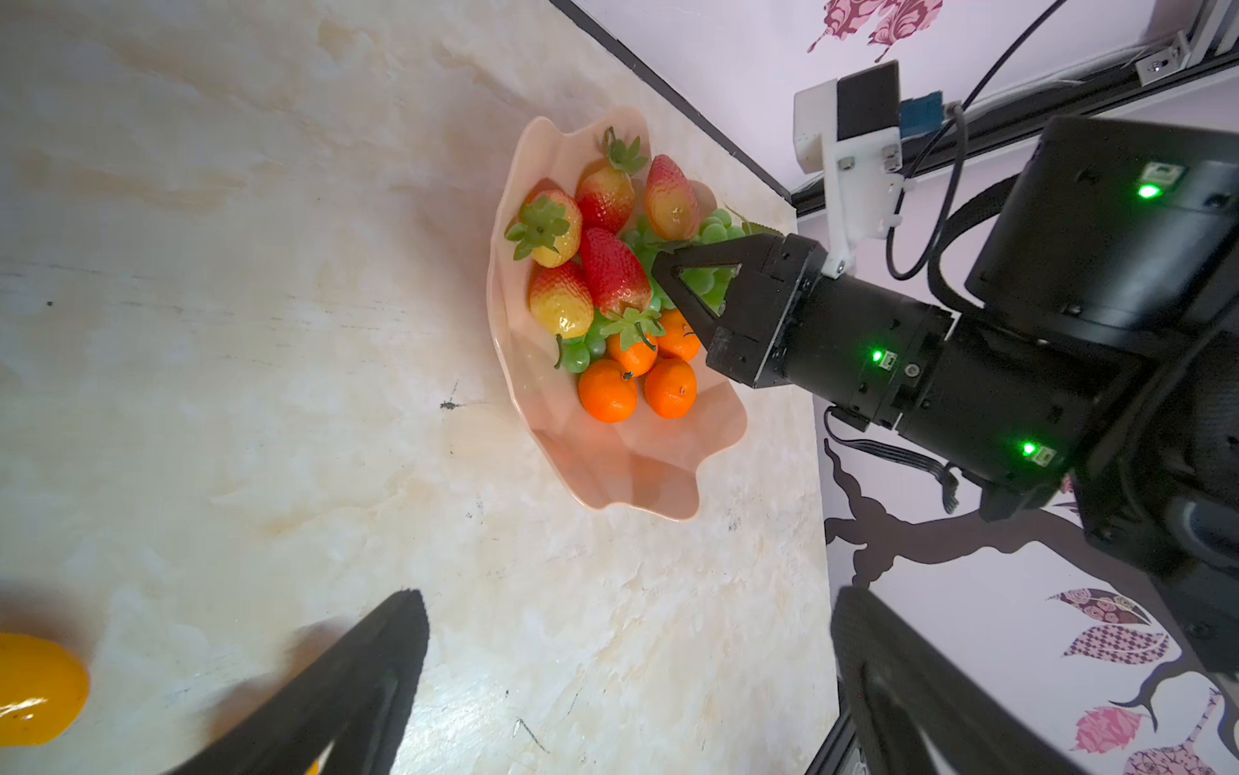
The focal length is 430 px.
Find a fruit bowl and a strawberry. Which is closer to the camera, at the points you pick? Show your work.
Fruit bowl: pixel (634, 461), depth ≈ 30.4 cm
Strawberry: pixel (604, 186), depth ≈ 27.4 cm
Comparison: 27.4 < 30.4
Closer: strawberry
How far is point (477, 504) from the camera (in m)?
0.248
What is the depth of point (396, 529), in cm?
21.4
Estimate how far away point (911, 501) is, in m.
0.639
